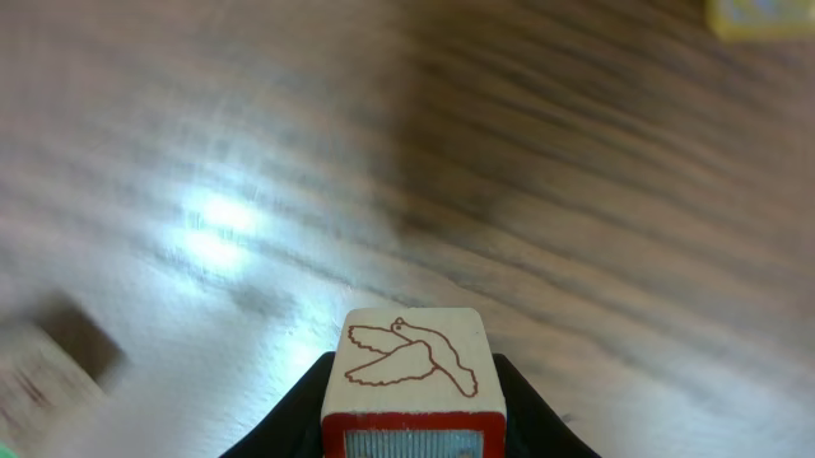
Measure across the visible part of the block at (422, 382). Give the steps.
Physical size ≈ 2.9 cm
Opposite edges: (329, 382), (498, 382)
Size in the image = 498 − 329 = 169 px
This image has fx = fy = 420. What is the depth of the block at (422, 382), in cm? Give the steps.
Depth = focal length × physical size ÷ size in the image = 420 × 2.9 ÷ 169 = 7.2 cm
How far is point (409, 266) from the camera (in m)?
0.130
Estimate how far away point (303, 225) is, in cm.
12.2
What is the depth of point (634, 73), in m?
0.111
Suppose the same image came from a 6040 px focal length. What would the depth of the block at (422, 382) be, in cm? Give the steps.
Depth = focal length × physical size ÷ size in the image = 6040 × 2.9 ÷ 169 = 103.6 cm
